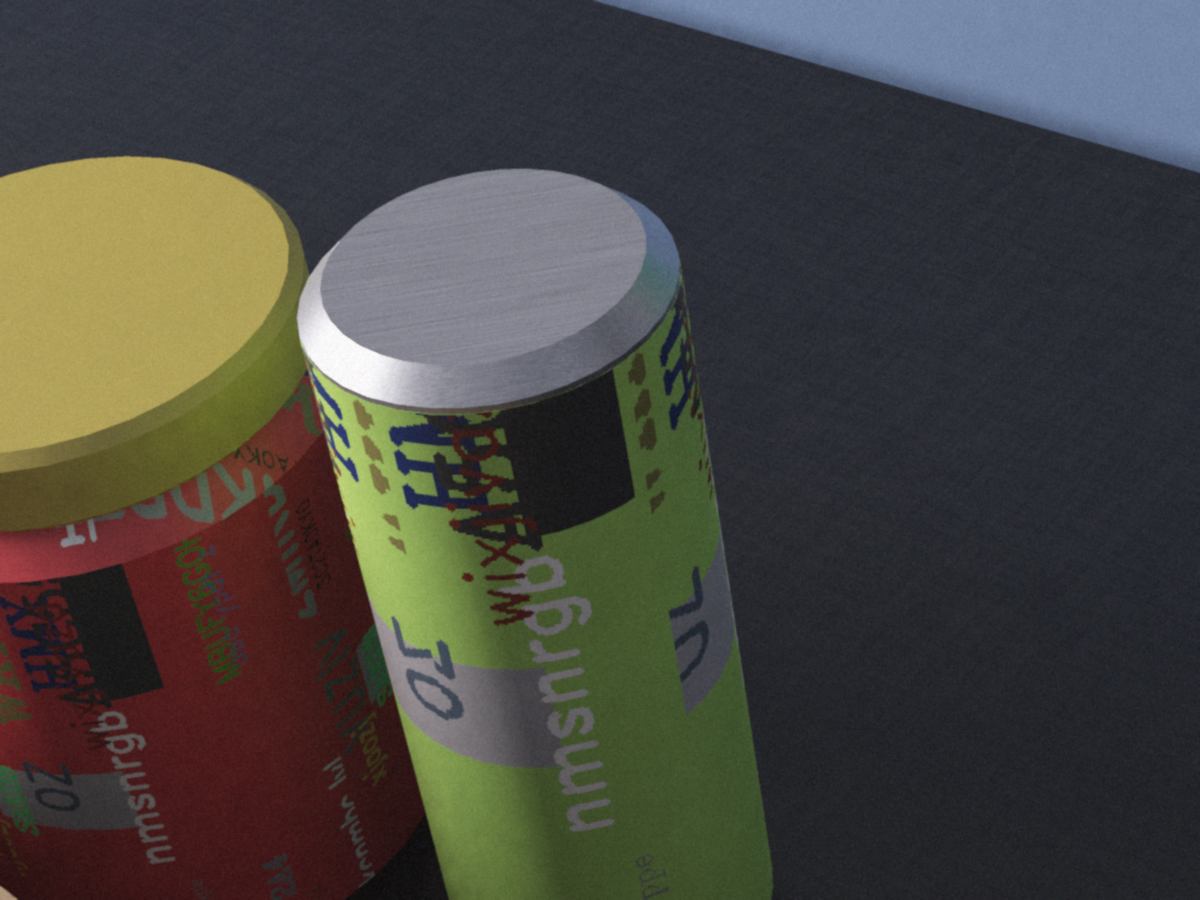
Input: Who's farther from the camera here, pixel (61, 821) or the can at (541, 538)?
Output: pixel (61, 821)
Input: Say whether pixel (579, 665) sits closer to the lens than pixel (748, 667) does.
Output: yes
Input: What's the depth to pixel (212, 281), in cm?
Output: 41.2 centimetres
Input: Pixel (606, 723) or pixel (465, 98): which one is nearer the camera?
Output: pixel (606, 723)
Input: what is distance of pixel (507, 734) to the camera
Give it in cm.
Output: 38.8 centimetres
